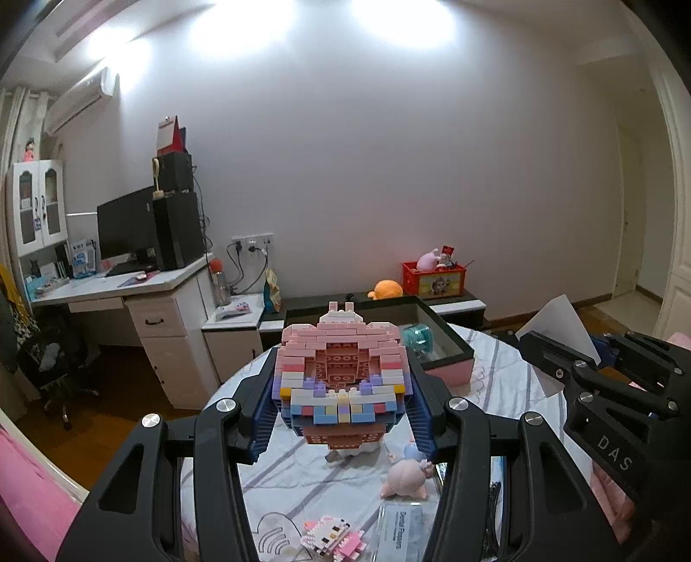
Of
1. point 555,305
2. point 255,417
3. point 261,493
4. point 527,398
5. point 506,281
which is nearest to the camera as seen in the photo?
point 255,417

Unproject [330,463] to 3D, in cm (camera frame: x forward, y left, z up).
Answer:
(25.1, 1.0, -20.1)

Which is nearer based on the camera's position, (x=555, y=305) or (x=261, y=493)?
(x=555, y=305)

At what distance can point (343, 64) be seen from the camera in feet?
3.724

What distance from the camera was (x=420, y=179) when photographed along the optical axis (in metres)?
1.392

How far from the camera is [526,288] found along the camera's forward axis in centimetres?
168.9

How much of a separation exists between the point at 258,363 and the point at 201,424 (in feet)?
1.341

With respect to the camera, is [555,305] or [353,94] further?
[353,94]

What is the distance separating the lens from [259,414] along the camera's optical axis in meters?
0.075

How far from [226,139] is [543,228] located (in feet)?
7.312

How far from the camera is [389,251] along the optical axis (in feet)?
4.975

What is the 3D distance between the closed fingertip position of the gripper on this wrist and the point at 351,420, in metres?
0.053

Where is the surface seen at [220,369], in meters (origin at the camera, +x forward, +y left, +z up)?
(1.256, 0.627, -0.448)

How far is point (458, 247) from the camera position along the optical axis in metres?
1.542

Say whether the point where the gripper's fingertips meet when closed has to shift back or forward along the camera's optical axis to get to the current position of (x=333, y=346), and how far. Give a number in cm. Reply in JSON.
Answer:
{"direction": "back", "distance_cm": 3.1}

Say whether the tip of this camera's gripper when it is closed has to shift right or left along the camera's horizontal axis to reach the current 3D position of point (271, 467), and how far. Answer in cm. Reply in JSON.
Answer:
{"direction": "left", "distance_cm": 7.7}

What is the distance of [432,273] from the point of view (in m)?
1.346

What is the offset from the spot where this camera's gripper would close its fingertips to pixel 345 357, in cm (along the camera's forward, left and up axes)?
(-3.2, -0.3, 0.7)

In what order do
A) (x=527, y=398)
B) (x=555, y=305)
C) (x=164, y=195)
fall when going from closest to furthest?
(x=555, y=305) < (x=527, y=398) < (x=164, y=195)

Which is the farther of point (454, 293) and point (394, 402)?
point (454, 293)

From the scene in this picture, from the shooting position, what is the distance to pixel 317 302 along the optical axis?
1.461m

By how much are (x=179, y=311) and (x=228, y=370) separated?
44.4cm

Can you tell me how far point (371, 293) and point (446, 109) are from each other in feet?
3.964

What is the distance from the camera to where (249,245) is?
1425 mm

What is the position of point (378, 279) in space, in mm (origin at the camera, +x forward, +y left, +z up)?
(1564, -229, 29)

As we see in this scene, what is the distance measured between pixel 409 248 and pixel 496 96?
127.7cm

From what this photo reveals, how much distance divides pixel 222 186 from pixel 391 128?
0.996 metres
